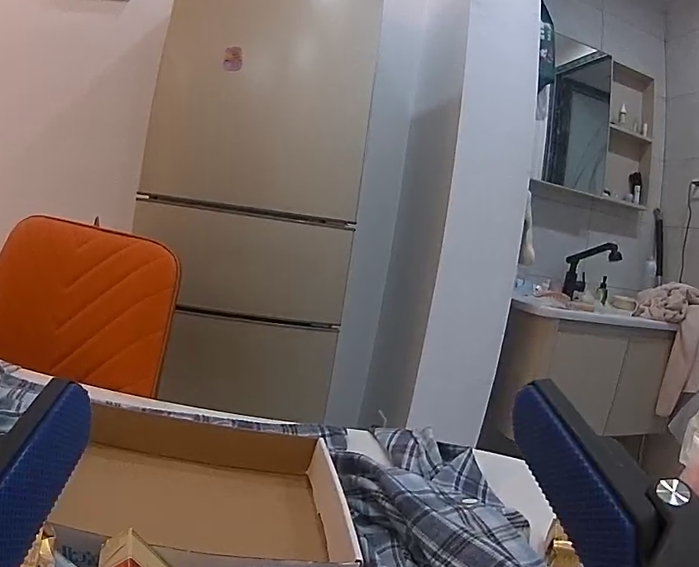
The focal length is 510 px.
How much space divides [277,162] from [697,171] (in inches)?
68.50

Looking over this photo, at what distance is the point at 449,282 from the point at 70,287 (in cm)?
97.0

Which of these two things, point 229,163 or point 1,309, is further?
point 229,163

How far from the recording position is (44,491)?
0.079 metres

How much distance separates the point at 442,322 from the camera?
4.445 feet

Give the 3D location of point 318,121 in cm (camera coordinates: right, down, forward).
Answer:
(-6.9, -38.0, 115.0)

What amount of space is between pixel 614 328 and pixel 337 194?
983mm

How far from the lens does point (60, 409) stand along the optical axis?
0.294 feet

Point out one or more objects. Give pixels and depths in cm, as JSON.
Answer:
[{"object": "white table", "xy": [501, 459], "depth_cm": 55.2}, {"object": "towel", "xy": [689, 348], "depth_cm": 147.7}]

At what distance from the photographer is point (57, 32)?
1.418 m

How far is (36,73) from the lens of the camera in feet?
4.677

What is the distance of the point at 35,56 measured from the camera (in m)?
1.414

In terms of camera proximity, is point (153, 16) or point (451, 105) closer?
point (451, 105)

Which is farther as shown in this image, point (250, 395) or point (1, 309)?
point (250, 395)

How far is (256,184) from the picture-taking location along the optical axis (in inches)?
44.92

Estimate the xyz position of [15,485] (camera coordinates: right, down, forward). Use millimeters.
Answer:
(-56, 37, 69)

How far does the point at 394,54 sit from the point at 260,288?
103.3 cm

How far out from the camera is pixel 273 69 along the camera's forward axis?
1.111 metres
